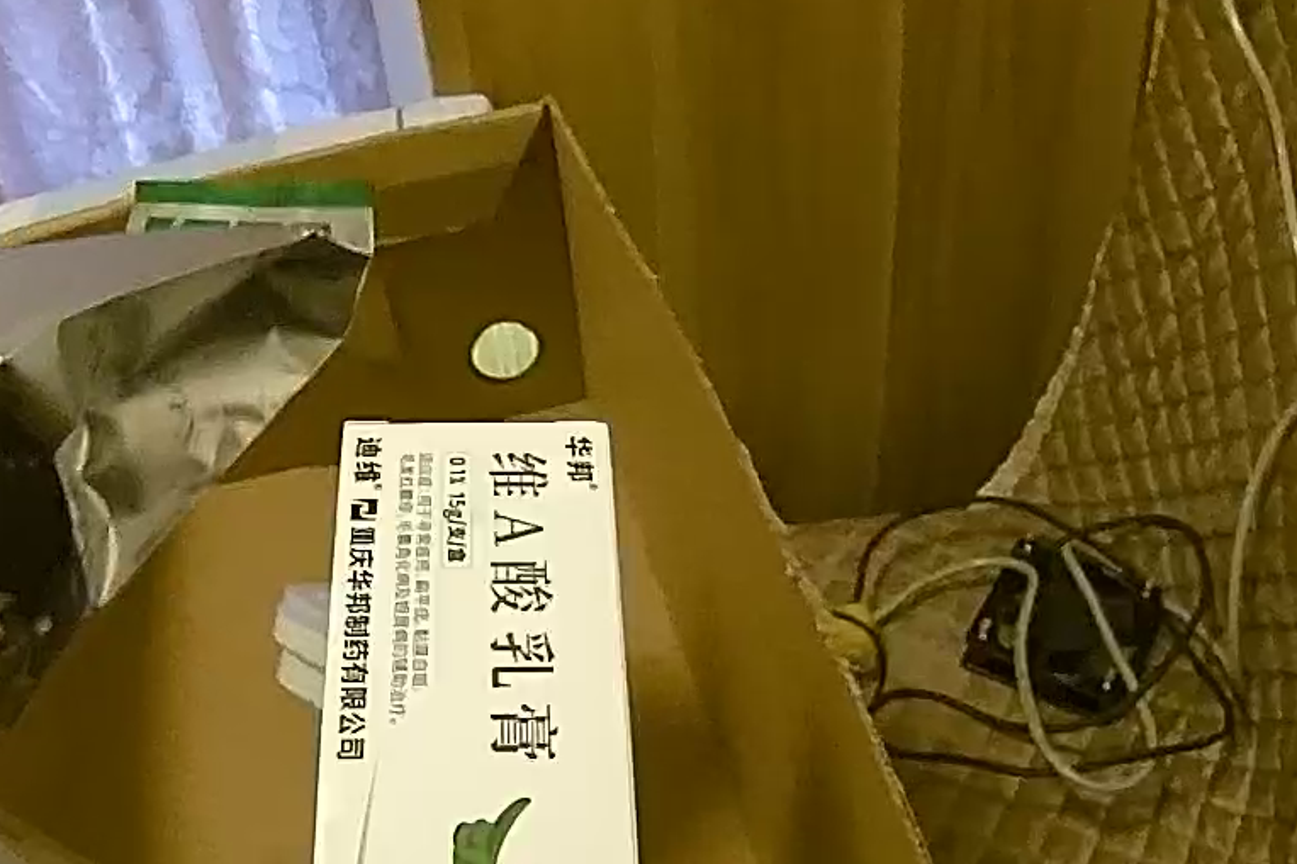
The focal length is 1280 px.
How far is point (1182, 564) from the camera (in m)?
0.714
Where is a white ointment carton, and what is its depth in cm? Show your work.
Location: (488, 793)
Edge pixels: (314, 843), (639, 843)
Apparent size = 639 - 314 = 325 px
Real size: about 3.4 cm
Distance = focal length * real size / apparent size = 1280 * 3.4 / 325 = 13.4 cm
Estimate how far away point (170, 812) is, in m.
0.385
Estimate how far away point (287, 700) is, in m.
0.410
